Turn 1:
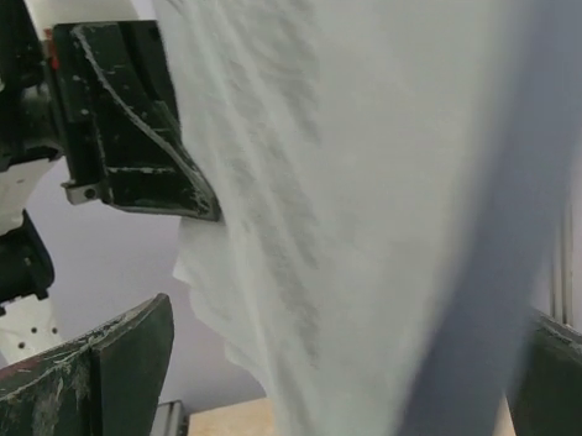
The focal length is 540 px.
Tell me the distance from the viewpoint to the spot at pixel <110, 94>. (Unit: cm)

28.7

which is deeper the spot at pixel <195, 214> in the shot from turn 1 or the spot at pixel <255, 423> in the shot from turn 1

spot at pixel <255, 423> in the shot from turn 1

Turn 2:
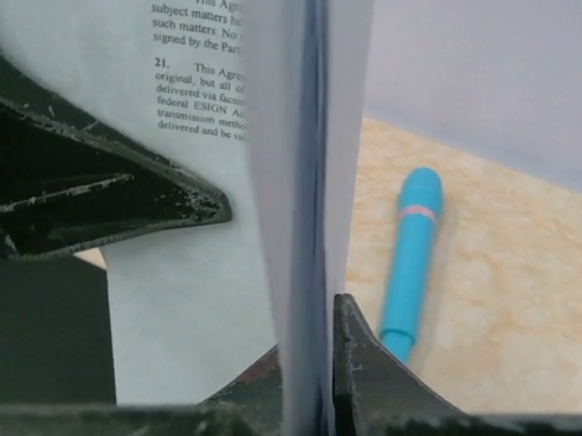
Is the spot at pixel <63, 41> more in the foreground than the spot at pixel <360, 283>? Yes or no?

yes

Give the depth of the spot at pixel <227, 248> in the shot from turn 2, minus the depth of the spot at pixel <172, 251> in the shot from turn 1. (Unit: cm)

-67.2

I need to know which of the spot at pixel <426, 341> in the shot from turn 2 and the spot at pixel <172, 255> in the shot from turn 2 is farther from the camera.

spot at pixel <426, 341> in the shot from turn 2

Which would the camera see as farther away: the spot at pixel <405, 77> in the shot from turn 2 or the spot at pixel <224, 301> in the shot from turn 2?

spot at pixel <405, 77> in the shot from turn 2

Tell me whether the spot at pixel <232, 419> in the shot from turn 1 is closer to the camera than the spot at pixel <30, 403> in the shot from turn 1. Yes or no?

no

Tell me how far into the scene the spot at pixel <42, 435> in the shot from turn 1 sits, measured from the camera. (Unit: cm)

8.7

